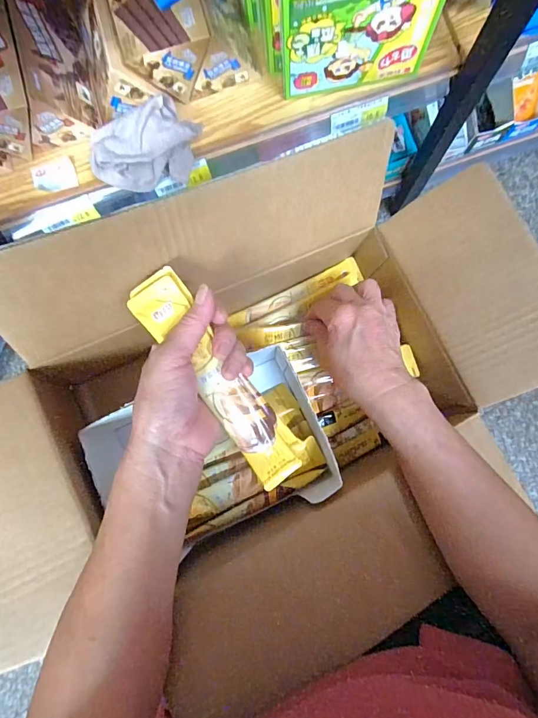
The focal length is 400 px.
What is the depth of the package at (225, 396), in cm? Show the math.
Opposite edges: (144, 281), (290, 474)
Physical span ≈ 18.4 cm
Apparent span = sqrt((290 - 144)^2 + (474 - 281)^2) = 242 px
Depth = focal length * physical span / apparent span = 400 * 18.4 / 242 = 30.4 cm
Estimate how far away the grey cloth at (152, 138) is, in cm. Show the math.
Opposite edges: (91, 136), (198, 136)
Physical span ≈ 13.1 cm
Apparent span = 198 - 91 = 107 px
Depth = focal length * physical span / apparent span = 400 * 13.1 / 107 = 49.0 cm
